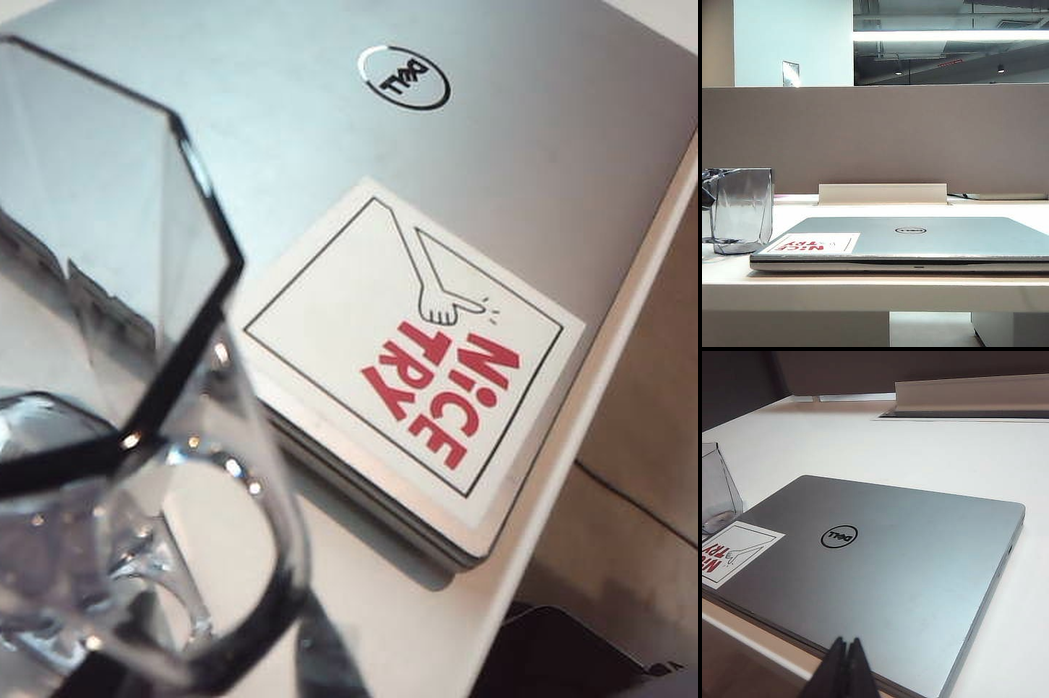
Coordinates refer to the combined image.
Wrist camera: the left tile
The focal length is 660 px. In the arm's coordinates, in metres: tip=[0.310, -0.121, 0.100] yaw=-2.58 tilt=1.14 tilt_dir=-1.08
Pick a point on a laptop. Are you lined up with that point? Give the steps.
Laptop: at (427, 187)
Where the gripper would land, going straight down: (205, 681)
Gap right in the image ~ 0.065 m
Gap up in the image ~ 0.163 m
Image right, in the arm's axes = (cos(yaw), sin(yaw)) = (cos(-2.58), sin(-2.58)) = (-0.846, -0.533)
Image up, in the arm's axes = (-sin(yaw), cos(yaw)) = (0.533, -0.846)
Move = gap right * image right + gap up * image up = 0.065 * (-0.846, -0.533) + 0.163 * (0.533, -0.846) = (0.032, -0.173) m
New position = tip + move = (0.310, -0.121) + (0.032, -0.173) = (0.342, -0.294) m
Length of the move = sqrt(0.032**2 + (-0.173)**2) = 0.176 m
Lined up (within 0.02 m)? 0.176 >= 0.02, so no
